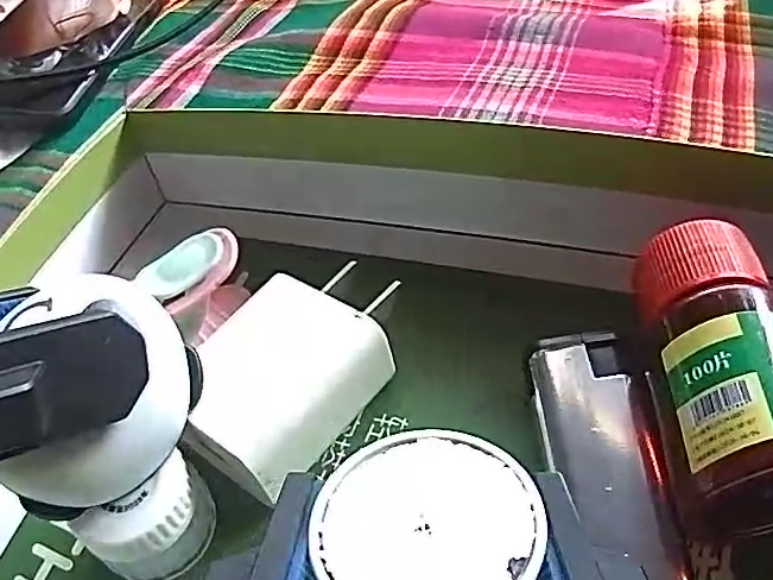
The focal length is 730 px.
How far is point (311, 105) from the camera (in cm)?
24.0
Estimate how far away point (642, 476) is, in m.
0.122
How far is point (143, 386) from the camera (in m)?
0.119
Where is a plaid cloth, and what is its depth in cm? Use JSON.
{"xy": [654, 11], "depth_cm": 25.9}
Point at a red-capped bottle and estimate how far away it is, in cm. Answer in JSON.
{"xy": [747, 418], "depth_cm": 10.3}
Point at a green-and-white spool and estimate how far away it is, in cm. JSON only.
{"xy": [430, 525], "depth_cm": 9.9}
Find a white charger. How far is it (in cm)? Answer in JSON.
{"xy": [298, 359], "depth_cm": 14.0}
